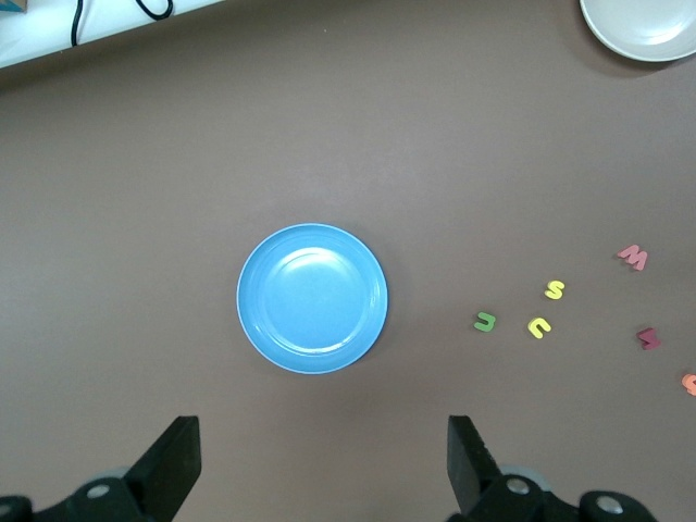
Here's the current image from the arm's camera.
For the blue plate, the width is 19.6 centimetres.
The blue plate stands 2.1 centimetres high.
